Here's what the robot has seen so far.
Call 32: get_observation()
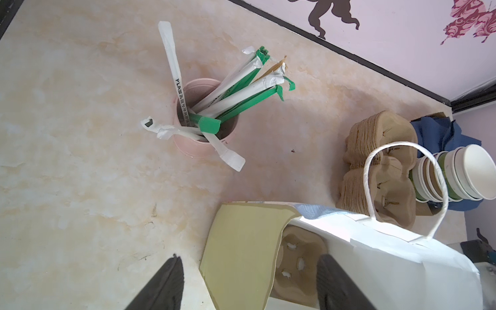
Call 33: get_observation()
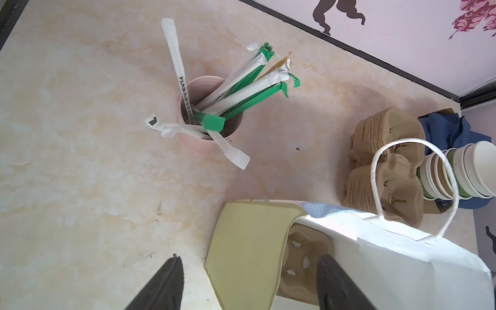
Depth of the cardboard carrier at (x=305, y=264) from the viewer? It's about 42 cm away.
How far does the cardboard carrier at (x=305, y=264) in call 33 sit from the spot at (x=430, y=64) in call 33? Close to 67 cm.
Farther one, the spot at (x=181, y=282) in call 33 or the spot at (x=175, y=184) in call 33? The spot at (x=175, y=184) in call 33, by depth.
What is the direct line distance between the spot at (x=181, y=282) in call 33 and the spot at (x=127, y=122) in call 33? The distance is about 35 cm.
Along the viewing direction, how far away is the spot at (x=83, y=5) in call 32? Roughly 39 cm from the viewpoint.
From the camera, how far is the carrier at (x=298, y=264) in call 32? The depth is 42 cm.
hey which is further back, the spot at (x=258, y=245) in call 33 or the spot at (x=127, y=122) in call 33 The spot at (x=127, y=122) in call 33 sits farther back.
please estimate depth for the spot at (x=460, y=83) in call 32 The depth is 70 cm.
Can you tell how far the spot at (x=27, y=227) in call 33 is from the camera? 32 cm.
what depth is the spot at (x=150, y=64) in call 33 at The camera is 41 cm from the spot at (x=150, y=64) in call 33.
